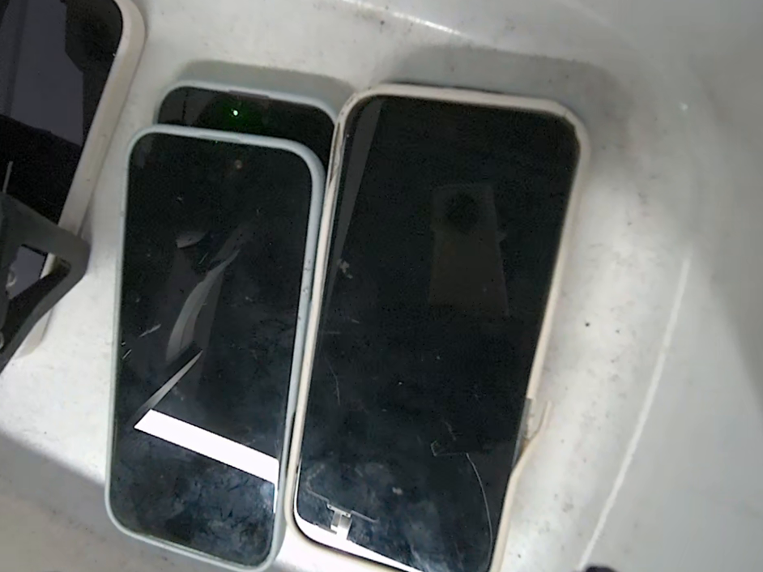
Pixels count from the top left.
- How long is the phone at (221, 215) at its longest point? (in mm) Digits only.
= 151
